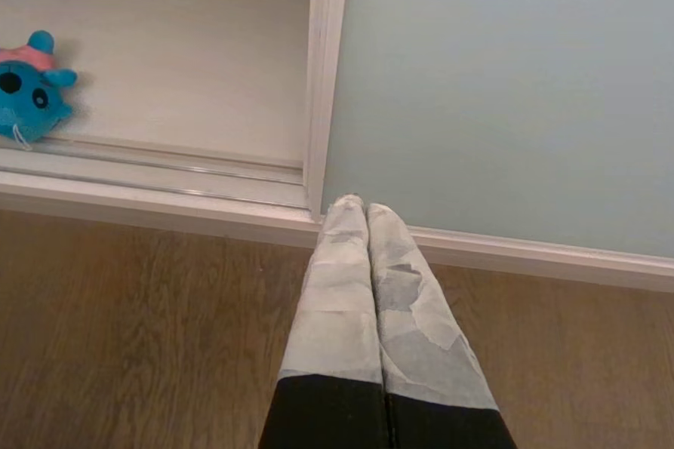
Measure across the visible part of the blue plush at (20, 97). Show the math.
Physical size ≈ 14.6 cm
Edge pixels: (18, 49), (22, 144)
Size in pixels = √((22 - 18)² + (144 - 49)²) = 95 px
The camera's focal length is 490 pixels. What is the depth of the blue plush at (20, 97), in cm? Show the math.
Depth = focal length · physical size / size in pixels = 490 · 14.6 / 95 = 75.3 cm
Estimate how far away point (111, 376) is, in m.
0.687
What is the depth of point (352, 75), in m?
0.475
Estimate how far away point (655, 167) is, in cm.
57.0
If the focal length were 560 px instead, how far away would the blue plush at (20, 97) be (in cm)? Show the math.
Depth = focal length · physical size / size in pixels = 560 · 14.6 / 95 = 86.1 cm
